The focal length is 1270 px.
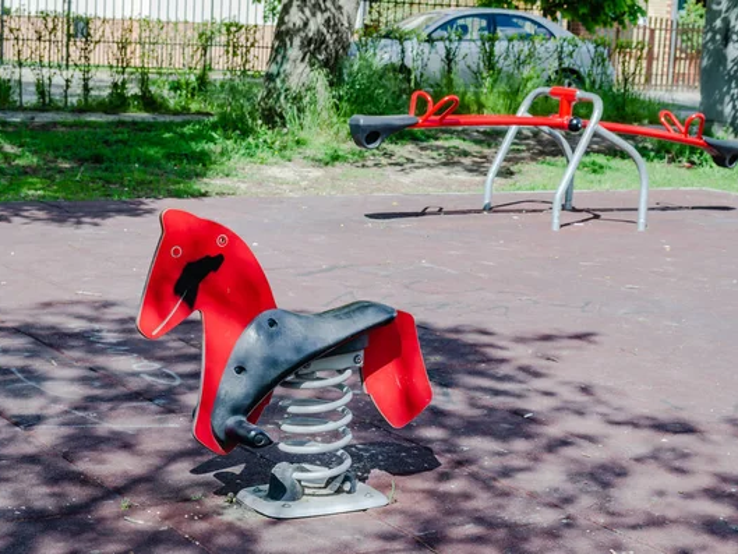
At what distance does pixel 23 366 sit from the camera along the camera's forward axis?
5.62 meters

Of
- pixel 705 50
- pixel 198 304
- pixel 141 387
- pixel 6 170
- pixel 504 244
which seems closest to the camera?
pixel 198 304

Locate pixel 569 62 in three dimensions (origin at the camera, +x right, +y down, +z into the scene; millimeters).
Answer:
(2934, -3138, 18527)

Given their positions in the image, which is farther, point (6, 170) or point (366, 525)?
point (6, 170)

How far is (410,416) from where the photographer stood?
4309 millimetres

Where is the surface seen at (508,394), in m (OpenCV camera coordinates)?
(0.61, 0.51, 5.56)

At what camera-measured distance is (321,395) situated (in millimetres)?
5472

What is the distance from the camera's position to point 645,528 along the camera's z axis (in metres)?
4.10

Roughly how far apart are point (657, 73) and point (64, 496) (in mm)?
28627

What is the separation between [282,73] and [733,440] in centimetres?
1056

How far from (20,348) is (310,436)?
173 cm

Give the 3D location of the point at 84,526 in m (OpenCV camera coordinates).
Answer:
(-0.87, 0.77, 3.88)

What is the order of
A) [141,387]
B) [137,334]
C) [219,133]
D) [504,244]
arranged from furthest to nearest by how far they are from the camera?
1. [219,133]
2. [504,244]
3. [137,334]
4. [141,387]

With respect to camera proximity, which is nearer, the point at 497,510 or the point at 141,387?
the point at 497,510

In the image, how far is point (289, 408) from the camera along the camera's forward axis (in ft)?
13.5

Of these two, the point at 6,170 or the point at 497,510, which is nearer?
the point at 497,510

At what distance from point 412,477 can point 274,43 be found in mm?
11222

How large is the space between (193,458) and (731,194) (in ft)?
31.3

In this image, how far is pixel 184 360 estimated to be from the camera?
5.87m

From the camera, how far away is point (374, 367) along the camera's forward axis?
4.27 metres

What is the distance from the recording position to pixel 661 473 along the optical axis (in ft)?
15.2

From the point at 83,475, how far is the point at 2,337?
6.54 feet

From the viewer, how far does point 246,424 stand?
3.86m
